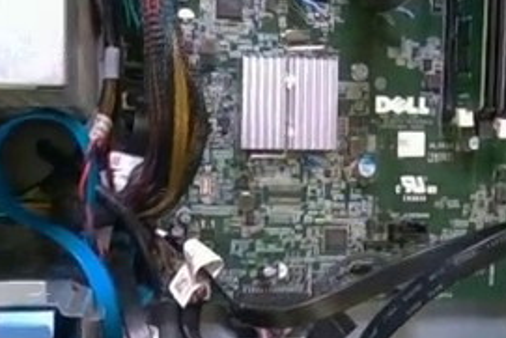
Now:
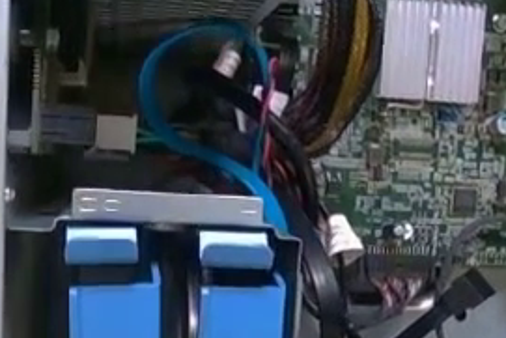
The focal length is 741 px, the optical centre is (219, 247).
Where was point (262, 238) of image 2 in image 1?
[48, 315]
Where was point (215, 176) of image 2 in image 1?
[52, 245]
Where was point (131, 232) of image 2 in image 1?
out of view
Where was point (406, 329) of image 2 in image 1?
out of view
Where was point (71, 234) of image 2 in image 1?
out of view
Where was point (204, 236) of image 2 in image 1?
out of view
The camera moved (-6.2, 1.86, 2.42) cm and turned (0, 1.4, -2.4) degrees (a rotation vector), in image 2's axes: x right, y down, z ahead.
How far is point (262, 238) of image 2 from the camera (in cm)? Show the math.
Same point in image 1: (48, 315)
Lens distortion: small
Without the rotation = (48, 315) rotated by (0, -1.4, 2.4) degrees = (26, 308)
Shift in x = 26 - 262 = -236 px
Pixels from centre = 26 - 219 = -193 px
Depth = (focal length * move right - pixels from centre * move ahead) / shift = (741 * (-6.2) - (-193) * 2.42) / (-236) = (-4594.2 - (-467.06)) / (-236) = -4127.14 / (-236) = 17.5 cm
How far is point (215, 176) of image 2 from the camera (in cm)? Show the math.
Same point in image 1: (52, 245)
Lens distortion: small
Without the rotation = (52, 245) rotated by (0, -1.4, 2.4) degrees = (33, 238)
Shift in x = 33 - 215 = -182 px
Pixels from centre = 33 - 219 = -186 px
Depth = (focal length * move right - pixels from centre * move ahead) / shift = (741 * (-6.2) - (-186) * 2.42) / (-182) = (-4594.2 - (-450.12)) / (-182) = -4144.08 / (-182) = 22.8 cm
